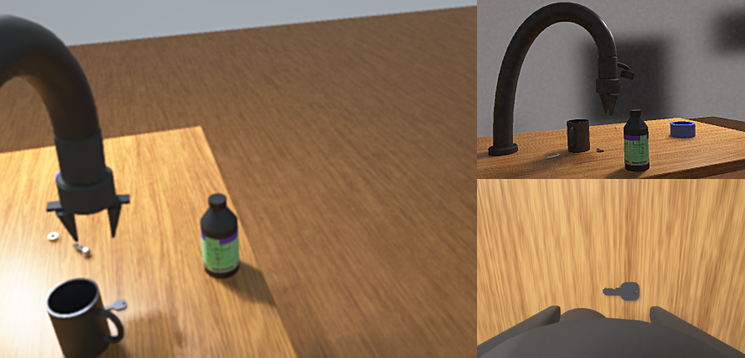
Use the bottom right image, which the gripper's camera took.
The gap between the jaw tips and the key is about 12 centimeters.
